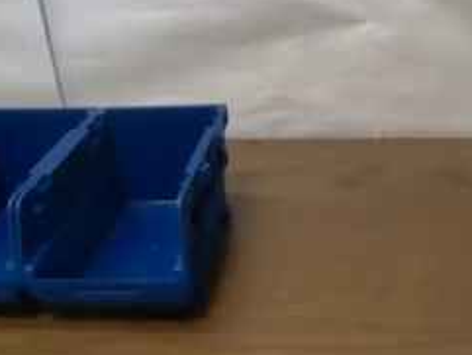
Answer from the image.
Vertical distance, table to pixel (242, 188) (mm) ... 0
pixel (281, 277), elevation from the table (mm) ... 0
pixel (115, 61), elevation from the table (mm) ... 79
